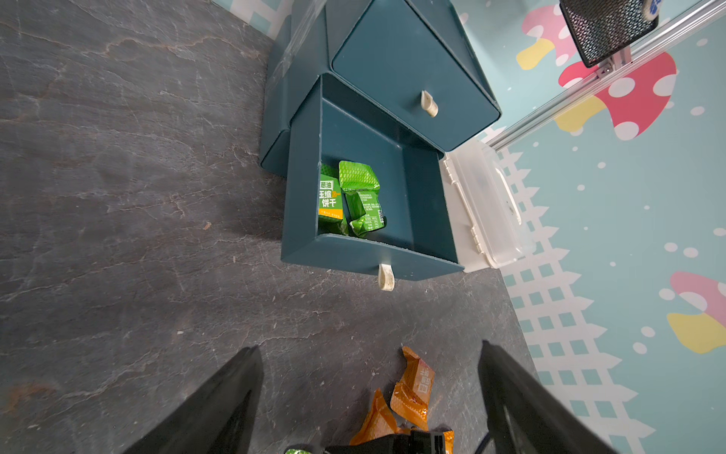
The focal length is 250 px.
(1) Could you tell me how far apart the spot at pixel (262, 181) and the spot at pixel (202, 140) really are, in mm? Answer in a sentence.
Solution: The real-world distance between the spot at pixel (262, 181) and the spot at pixel (202, 140) is approximately 72 mm.
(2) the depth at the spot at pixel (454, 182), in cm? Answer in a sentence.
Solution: The spot at pixel (454, 182) has a depth from the camera of 55.6 cm.
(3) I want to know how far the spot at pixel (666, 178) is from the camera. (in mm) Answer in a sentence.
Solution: The z-distance from the camera to the spot at pixel (666, 178) is 557 mm.
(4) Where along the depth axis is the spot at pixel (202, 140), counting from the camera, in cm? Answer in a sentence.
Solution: The distance from the camera to the spot at pixel (202, 140) is 27.5 cm.
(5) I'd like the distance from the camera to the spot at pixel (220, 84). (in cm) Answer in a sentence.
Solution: From where the picture was taken, the spot at pixel (220, 84) is about 31.9 cm away.
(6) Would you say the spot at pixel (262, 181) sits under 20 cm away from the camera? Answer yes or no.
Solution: no
